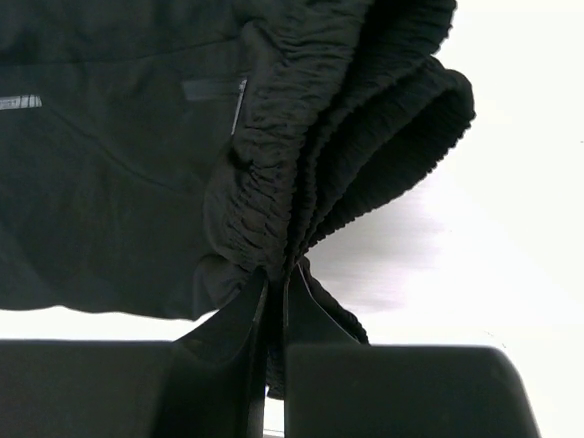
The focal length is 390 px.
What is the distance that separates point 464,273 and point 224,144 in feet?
0.685

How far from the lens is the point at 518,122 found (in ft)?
0.844

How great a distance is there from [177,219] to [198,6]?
15.4cm

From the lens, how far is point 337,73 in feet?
0.381

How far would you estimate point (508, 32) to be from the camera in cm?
24.0

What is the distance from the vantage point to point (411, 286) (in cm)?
31.7

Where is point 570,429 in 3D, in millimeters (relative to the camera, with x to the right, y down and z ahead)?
(249, 188, 340)

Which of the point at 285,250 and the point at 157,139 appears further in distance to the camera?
the point at 157,139

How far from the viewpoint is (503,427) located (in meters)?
0.029

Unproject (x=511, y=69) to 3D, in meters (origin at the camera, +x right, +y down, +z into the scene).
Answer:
(0.140, -0.095, 0.247)

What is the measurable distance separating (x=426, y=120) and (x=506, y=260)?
195 millimetres

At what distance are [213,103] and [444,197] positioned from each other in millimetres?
182

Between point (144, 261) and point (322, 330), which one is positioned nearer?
point (322, 330)

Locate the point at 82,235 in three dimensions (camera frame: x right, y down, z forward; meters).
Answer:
(-0.182, 0.014, 0.340)

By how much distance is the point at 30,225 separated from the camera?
1.142 ft

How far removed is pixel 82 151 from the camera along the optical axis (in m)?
0.321

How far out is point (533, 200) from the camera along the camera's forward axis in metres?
0.273

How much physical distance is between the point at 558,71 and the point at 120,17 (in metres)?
0.295

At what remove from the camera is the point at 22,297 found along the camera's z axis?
371 mm

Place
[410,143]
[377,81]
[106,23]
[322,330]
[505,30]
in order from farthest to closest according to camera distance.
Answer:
1. [106,23]
2. [505,30]
3. [410,143]
4. [377,81]
5. [322,330]

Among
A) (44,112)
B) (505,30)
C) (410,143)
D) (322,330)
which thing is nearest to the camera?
(322,330)

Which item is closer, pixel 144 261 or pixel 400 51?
pixel 400 51
